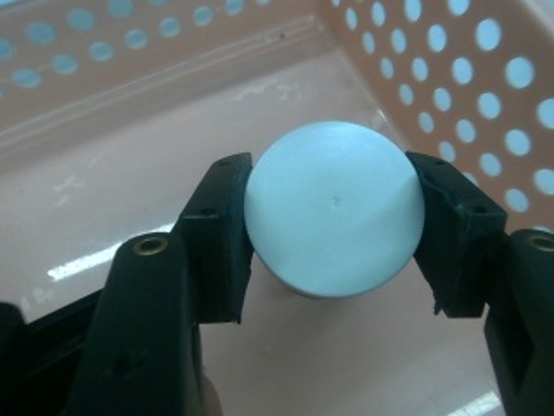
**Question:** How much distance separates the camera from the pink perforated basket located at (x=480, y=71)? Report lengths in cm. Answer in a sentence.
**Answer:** The pink perforated basket located at (x=480, y=71) is at a depth of 11.4 centimetres.

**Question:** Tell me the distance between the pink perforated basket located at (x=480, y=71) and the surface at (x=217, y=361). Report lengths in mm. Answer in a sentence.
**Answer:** Taking depth into account, the pink perforated basket located at (x=480, y=71) and the surface at (x=217, y=361) are 136 millimetres apart.

